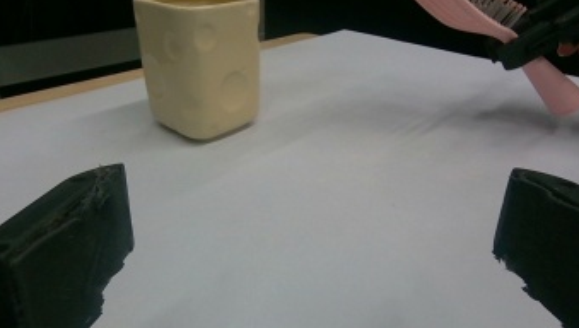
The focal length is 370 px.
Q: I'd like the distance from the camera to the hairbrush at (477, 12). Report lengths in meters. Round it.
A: about 0.31 m
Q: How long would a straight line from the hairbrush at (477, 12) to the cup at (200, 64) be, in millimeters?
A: about 230 mm
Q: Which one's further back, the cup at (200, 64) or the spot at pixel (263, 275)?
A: the cup at (200, 64)
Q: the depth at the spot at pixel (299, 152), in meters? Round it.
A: about 0.31 m
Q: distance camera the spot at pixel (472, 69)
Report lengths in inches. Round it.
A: about 22 in
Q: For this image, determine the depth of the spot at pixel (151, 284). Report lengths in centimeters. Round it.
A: about 19 cm
